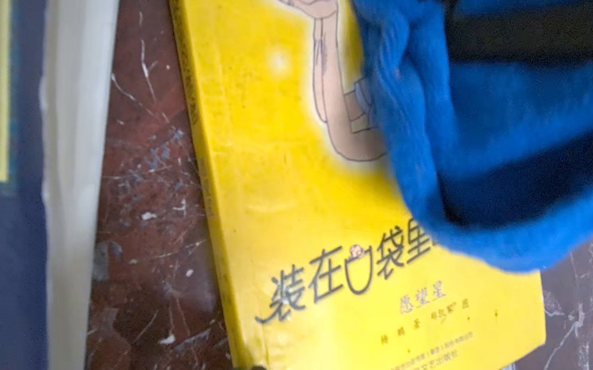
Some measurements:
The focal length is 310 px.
estimated 3D distance, the surface at (490, 106) to the surface at (252, 254) (inches)	3.1
depth at the surface at (284, 338) (inches)	4.1
deeper of the surface at (490, 106) and the surface at (347, 210)	surface at (347, 210)
line length the surface at (256, 89) to the surface at (284, 338) (inches)	3.1
the surface at (164, 230) depth (inches)	3.7
d(the surface at (347, 210), the surface at (198, 364)) (inches)	2.9
the surface at (252, 254) camera depth (inches)	4.0
the surface at (198, 364) depth estimate (inches)	3.8
